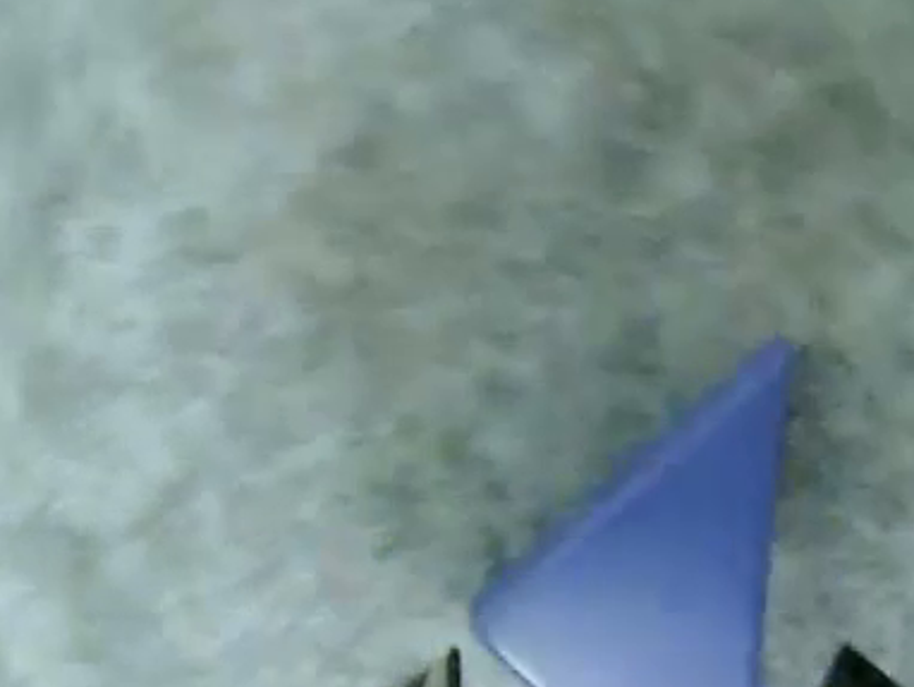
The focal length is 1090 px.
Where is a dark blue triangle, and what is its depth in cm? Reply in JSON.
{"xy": [659, 594], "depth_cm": 13.5}
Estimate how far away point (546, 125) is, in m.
0.137
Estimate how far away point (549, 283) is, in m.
0.141
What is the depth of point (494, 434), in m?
0.145
